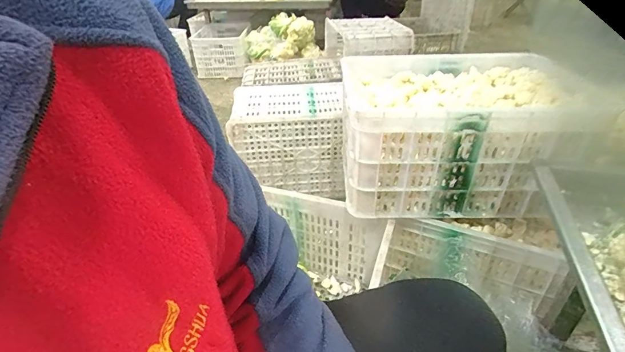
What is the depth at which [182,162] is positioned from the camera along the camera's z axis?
18.5cm

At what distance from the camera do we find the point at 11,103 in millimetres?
121

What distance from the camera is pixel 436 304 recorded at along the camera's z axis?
0.438m

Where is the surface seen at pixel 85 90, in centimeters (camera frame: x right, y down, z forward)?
(-9.8, -3.7, 15.7)

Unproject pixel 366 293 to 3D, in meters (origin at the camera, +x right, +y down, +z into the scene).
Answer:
(0.070, 0.151, 0.467)

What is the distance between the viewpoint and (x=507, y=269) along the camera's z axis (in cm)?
85.2

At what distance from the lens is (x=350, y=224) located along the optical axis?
93.8 cm

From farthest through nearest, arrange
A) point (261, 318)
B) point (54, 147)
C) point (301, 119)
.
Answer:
point (301, 119) > point (261, 318) > point (54, 147)

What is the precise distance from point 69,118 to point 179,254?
7.8 centimetres

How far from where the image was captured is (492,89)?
3.009 feet

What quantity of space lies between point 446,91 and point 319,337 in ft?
2.499

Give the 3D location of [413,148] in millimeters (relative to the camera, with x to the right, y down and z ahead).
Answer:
(212, -58, 761)

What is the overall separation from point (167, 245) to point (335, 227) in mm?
810

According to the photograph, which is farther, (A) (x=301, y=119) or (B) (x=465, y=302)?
(A) (x=301, y=119)

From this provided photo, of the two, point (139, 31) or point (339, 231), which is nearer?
point (139, 31)

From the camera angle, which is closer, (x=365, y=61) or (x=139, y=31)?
(x=139, y=31)

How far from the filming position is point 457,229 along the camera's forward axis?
0.865 meters

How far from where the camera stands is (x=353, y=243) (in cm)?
97.4

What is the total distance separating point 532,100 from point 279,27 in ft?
7.520

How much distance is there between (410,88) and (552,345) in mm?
644

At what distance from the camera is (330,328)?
34.4cm

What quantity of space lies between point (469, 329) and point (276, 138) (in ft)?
3.049

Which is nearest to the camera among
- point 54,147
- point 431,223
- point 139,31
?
point 54,147
